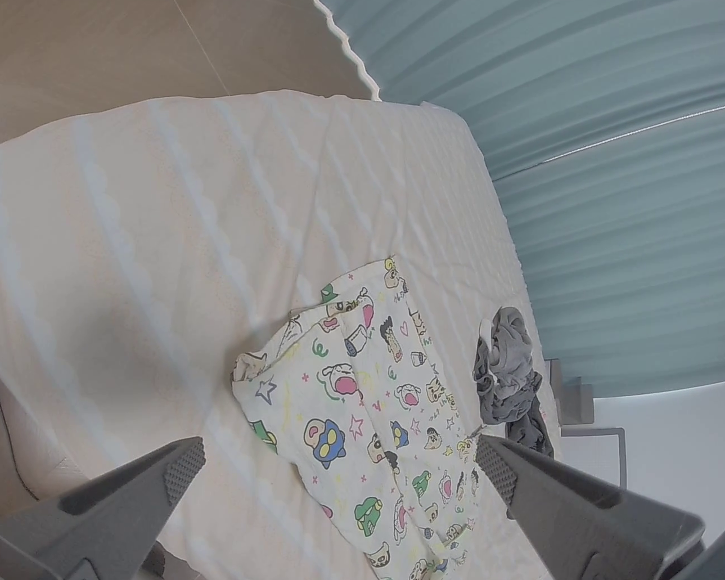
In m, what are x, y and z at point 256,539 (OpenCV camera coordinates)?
(-0.089, 0.219, 0.195)

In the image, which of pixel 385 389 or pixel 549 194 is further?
pixel 549 194

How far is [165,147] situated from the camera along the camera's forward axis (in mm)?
207

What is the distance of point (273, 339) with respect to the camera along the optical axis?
0.690 feet

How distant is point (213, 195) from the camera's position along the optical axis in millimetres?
235

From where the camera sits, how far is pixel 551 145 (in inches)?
47.83

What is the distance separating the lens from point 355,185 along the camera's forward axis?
411 mm

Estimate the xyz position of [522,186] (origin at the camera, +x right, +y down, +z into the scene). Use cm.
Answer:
(84.0, -54.0, 138.5)

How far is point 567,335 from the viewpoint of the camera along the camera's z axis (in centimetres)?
166.4

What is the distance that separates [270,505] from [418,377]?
0.282 meters

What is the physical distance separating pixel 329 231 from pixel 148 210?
204 millimetres

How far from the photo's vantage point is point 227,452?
19.5cm

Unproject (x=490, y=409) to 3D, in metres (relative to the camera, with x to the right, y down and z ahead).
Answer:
(0.293, 0.267, 0.605)

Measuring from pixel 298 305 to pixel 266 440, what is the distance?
13.1cm

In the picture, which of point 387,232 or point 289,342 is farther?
point 387,232

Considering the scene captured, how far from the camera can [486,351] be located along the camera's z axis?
657mm

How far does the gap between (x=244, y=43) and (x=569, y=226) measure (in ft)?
5.627

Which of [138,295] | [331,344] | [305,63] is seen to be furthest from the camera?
[305,63]

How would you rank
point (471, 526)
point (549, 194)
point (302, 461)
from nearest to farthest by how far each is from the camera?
point (302, 461), point (471, 526), point (549, 194)

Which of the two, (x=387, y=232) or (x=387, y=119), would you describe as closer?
(x=387, y=232)

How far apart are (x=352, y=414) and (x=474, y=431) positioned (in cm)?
41.0

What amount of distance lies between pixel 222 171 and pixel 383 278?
0.783 ft

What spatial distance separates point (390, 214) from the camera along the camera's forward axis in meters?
0.464
